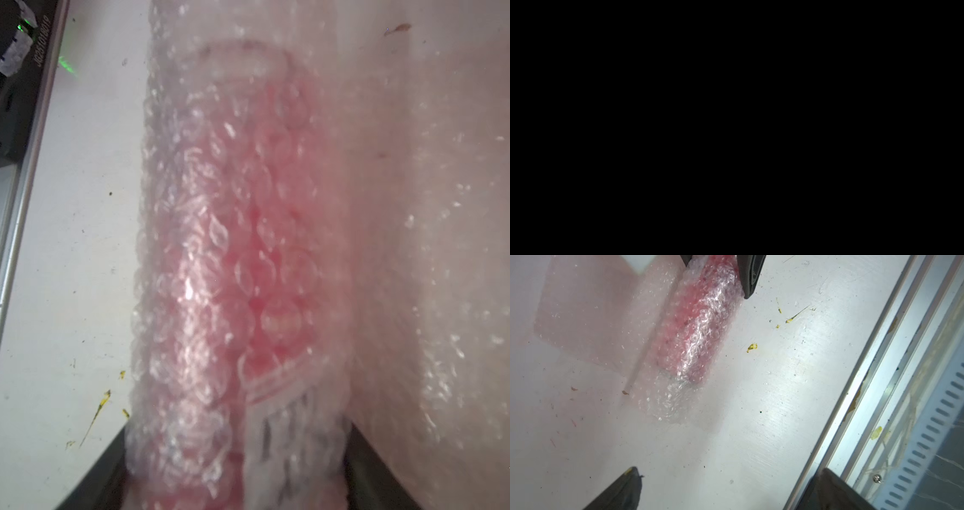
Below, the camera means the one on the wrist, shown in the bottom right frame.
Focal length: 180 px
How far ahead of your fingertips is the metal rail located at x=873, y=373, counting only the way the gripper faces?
Approx. 12.8 cm.

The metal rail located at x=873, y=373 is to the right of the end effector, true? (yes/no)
Yes.

